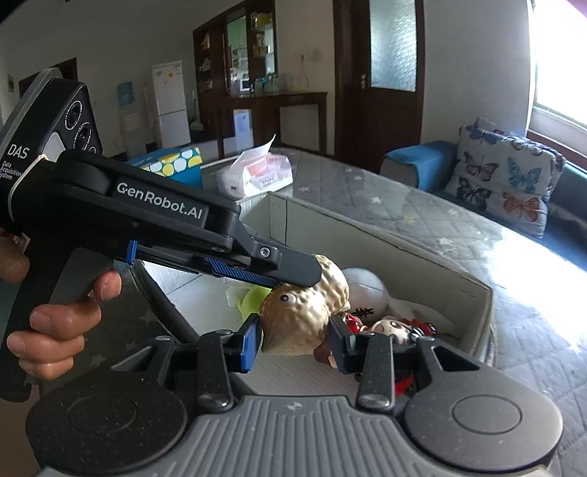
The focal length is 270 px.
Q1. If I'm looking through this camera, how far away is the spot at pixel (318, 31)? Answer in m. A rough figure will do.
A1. 2.1

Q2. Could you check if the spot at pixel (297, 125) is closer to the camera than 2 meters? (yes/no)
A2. No.

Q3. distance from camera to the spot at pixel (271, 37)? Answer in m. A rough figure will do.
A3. 2.7

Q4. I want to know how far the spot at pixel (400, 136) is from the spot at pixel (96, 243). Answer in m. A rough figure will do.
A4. 2.4

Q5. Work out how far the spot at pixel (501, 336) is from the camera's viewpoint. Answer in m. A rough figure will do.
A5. 0.2

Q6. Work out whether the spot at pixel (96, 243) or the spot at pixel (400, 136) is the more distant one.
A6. spot at pixel (400, 136)

